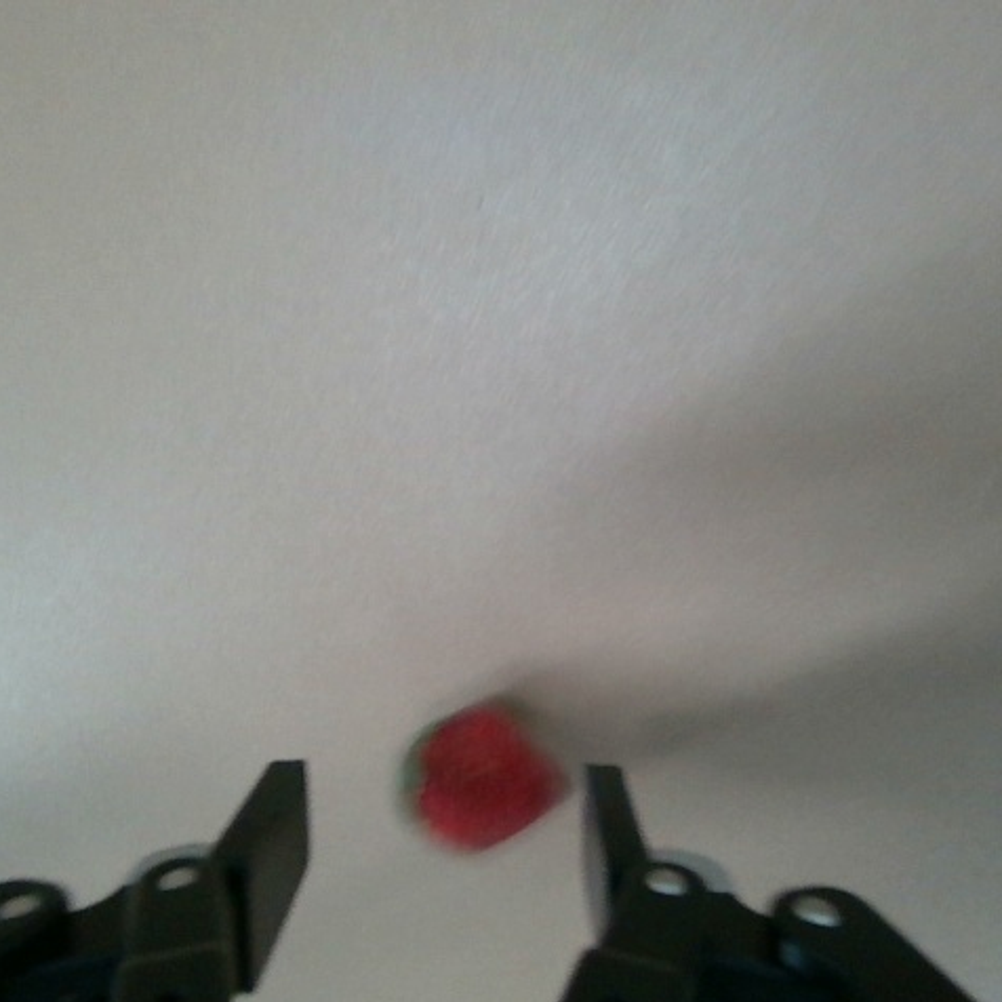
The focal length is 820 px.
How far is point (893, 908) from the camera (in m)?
0.184
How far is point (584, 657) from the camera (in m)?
0.194
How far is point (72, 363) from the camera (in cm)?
22.3
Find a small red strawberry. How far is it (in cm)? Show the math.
Position in the image: (481, 779)
Edge pixels: (422, 819), (531, 737)
Size in the image = √((531 - 422)² + (819 - 737)²) = 136 px
True size ≈ 3.3 cm
Depth = focal length · true size / size in the image = 820 · 3.3 / 136 = 19.9 cm
